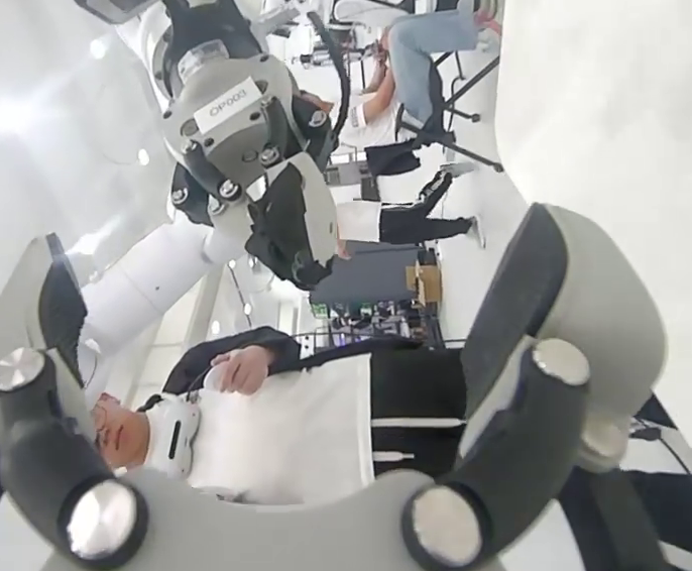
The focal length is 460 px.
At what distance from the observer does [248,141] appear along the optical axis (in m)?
0.199

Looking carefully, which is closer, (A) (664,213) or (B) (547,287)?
(B) (547,287)

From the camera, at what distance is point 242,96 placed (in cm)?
20.0

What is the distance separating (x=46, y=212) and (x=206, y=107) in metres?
5.393

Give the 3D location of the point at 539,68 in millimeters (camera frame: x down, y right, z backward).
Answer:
(-183, 158, -371)

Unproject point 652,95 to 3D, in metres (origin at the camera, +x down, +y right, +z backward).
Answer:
(-0.105, 0.161, -0.252)

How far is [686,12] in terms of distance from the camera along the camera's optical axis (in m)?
0.218

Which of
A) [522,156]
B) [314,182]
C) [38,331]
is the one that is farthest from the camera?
[522,156]

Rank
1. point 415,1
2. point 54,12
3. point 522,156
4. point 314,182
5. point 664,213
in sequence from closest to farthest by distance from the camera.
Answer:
point 314,182 → point 664,213 → point 522,156 → point 415,1 → point 54,12

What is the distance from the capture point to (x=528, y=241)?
0.099 metres

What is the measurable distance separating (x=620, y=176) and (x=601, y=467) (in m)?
0.262

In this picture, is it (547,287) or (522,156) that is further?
(522,156)

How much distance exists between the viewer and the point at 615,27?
0.268 metres

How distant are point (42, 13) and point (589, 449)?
593.8 cm

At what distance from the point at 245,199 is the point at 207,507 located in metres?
0.155

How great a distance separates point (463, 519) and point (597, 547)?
0.032 m

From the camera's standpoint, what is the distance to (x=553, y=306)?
0.087 meters

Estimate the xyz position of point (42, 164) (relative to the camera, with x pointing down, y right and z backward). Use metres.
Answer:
(-1.310, -3.328, -4.312)

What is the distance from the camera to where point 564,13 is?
0.318 metres

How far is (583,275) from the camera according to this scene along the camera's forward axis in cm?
8.8

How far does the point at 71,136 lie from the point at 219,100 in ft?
18.171

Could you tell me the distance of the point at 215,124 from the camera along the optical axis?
0.198 metres

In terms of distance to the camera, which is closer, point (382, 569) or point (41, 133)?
point (382, 569)
